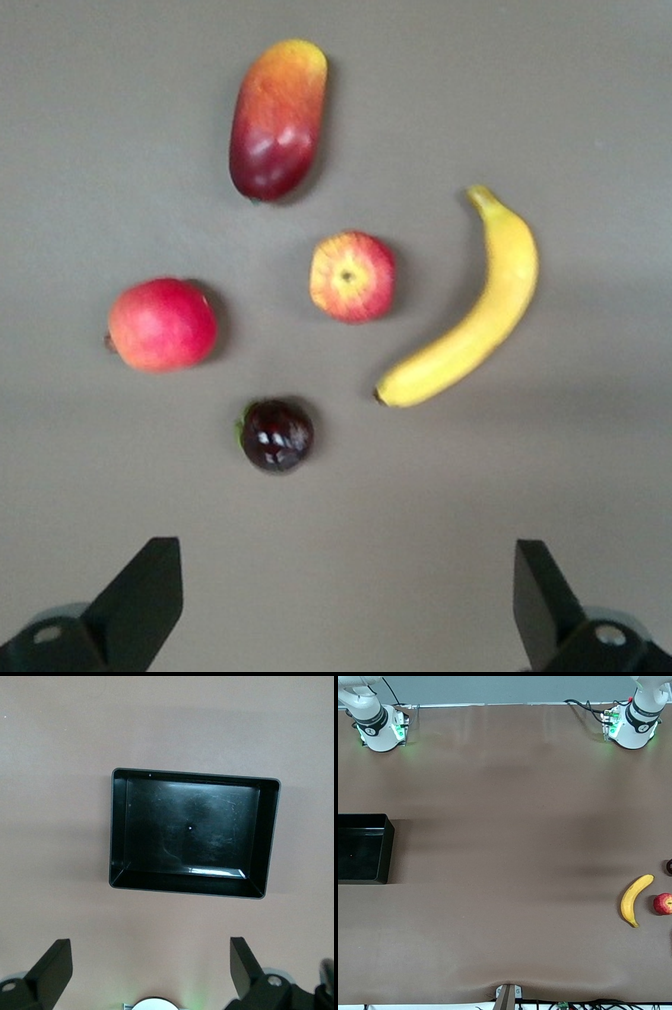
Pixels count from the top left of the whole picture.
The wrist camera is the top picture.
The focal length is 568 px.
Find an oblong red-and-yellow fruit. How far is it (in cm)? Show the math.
Position in the image: (278, 120)
Edges: (264, 201), (291, 39)
Apparent size = √((291 − 264)² + (201 − 39)²) = 164 px
True size ≈ 11.8 cm
Depth = focal length × true size ÷ apparent size = 568 × 11.8 ÷ 164 = 40.9 cm
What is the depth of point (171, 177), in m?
0.469
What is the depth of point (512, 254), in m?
0.436
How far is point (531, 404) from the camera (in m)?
0.489
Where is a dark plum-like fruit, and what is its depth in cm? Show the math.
Position in the image: (276, 434)
Edges: (240, 436), (313, 436)
Apparent size = 313 − 240 = 73 px
True size ≈ 5.8 cm
Depth = focal length × true size ÷ apparent size = 568 × 5.8 ÷ 73 = 45.1 cm
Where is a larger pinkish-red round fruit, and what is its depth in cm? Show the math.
Position in the image: (163, 325)
Edges: (163, 278), (163, 371)
Apparent size = 371 − 278 = 93 px
True size ≈ 7.2 cm
Depth = focal length × true size ÷ apparent size = 568 × 7.2 ÷ 93 = 44.0 cm
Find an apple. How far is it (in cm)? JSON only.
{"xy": [351, 276], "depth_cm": 41.4}
